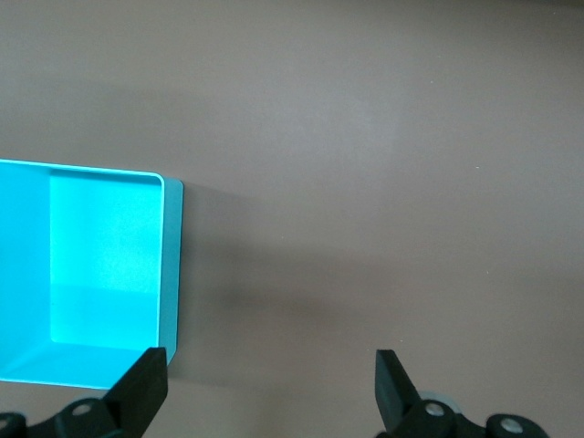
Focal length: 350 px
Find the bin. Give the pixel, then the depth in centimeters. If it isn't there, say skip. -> (172, 265), 54.3 centimetres
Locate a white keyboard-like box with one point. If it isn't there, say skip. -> skip
